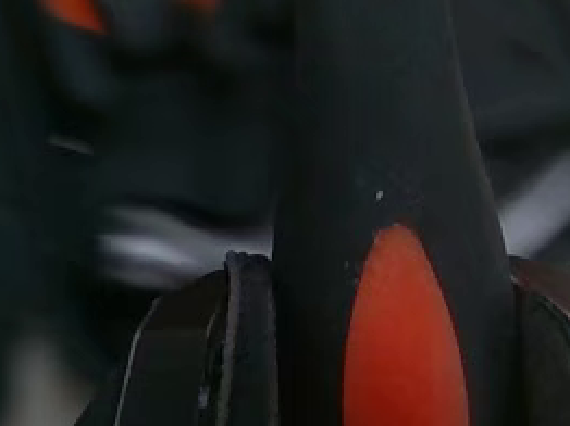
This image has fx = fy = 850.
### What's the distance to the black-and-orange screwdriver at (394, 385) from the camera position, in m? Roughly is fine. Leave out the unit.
0.07

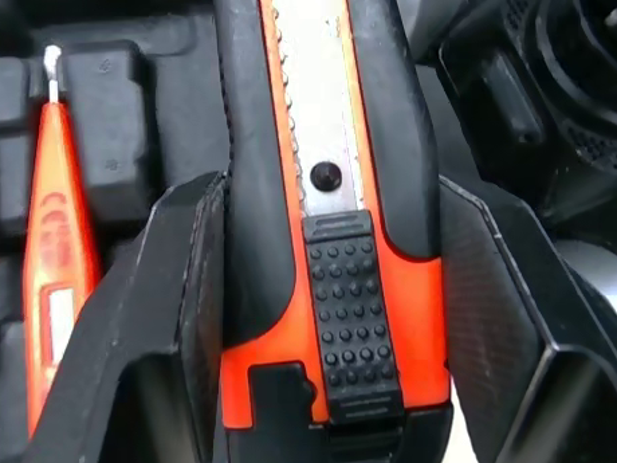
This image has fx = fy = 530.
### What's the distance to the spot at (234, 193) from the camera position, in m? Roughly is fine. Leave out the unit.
0.10

